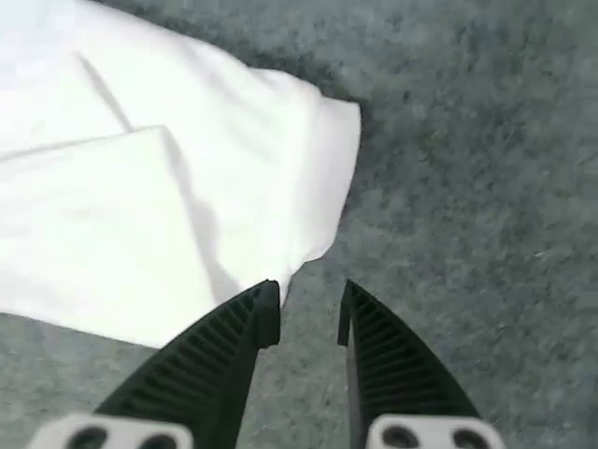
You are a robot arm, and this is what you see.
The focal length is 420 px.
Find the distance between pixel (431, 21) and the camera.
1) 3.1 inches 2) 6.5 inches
2)
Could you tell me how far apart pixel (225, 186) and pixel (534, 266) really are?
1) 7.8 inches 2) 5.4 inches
2)
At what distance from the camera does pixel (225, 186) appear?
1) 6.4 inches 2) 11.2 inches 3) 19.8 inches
1)
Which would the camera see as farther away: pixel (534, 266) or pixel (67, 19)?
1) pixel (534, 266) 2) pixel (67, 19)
1)
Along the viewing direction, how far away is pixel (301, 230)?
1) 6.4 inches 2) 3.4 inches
1)
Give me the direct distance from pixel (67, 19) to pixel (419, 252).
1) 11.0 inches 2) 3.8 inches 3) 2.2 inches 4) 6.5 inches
4)
